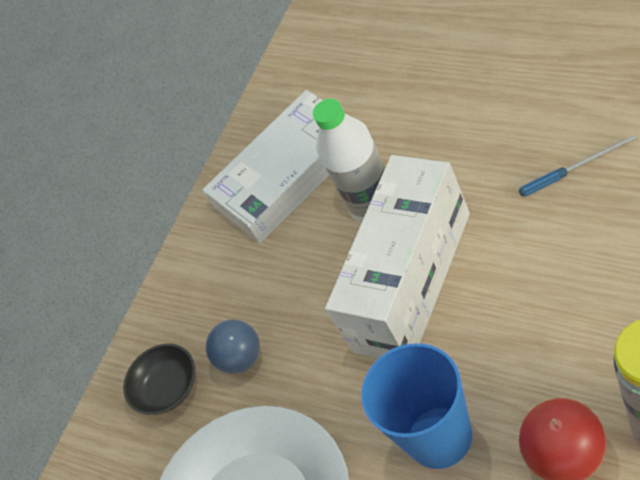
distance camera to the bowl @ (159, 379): 122.1cm
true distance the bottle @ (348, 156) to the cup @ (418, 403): 25.8cm
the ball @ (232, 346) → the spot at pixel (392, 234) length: 19.9cm
